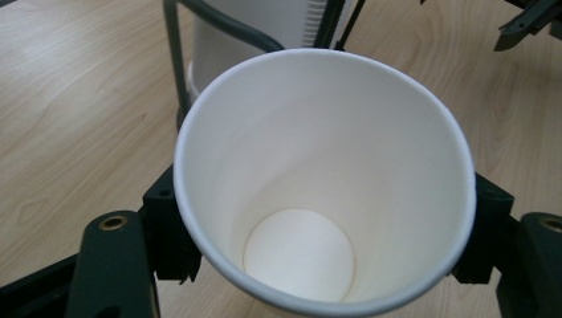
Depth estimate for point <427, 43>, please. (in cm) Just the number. 36.1
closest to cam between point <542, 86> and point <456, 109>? point <456, 109>
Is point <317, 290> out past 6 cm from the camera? Yes
